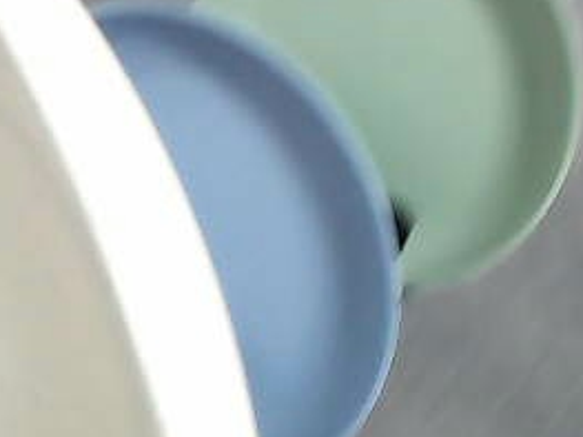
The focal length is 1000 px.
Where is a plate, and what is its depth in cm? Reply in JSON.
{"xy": [282, 183], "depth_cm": 37.2}
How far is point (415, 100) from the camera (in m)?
0.48
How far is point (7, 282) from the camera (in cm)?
15.4
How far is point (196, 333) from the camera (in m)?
0.10
